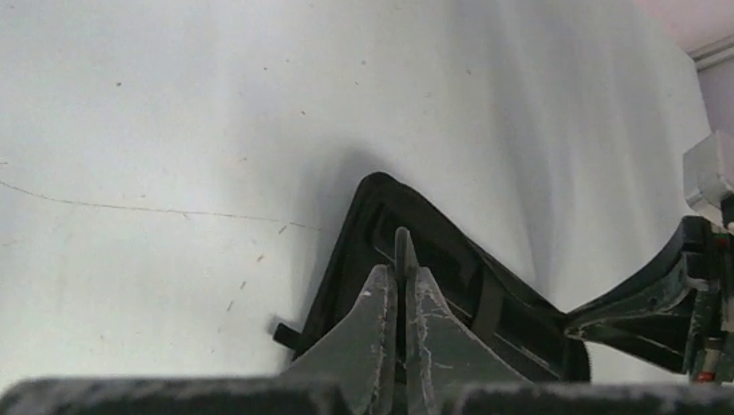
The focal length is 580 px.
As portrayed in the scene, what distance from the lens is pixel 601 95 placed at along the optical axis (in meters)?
0.576

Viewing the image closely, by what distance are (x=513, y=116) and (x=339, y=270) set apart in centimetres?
23.1

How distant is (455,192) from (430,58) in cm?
9.7

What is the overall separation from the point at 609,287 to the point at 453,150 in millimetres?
208

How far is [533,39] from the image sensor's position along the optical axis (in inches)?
19.96

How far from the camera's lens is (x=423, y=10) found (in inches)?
15.99

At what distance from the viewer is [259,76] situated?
29.4 cm

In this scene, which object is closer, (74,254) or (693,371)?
(74,254)

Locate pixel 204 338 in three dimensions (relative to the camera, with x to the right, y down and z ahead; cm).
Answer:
(-6.6, 5.3, 24.0)

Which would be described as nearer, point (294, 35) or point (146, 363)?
point (146, 363)

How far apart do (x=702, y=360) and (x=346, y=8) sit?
0.971ft

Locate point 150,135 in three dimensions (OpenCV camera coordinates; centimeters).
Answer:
(-9.0, -3.0, 24.8)

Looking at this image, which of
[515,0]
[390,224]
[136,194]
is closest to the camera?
[136,194]

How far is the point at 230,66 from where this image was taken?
284mm

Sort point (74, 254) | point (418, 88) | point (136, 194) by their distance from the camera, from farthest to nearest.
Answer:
point (418, 88)
point (136, 194)
point (74, 254)

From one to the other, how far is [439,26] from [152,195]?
0.834 feet

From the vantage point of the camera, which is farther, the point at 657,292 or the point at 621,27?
the point at 621,27

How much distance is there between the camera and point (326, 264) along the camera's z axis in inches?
11.41

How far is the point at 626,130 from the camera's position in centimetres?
60.0

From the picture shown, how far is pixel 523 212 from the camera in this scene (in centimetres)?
42.0

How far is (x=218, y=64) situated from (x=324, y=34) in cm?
7.7

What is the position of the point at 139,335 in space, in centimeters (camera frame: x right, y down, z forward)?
(-8.5, 4.8, 22.3)

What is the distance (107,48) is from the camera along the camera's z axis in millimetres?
246
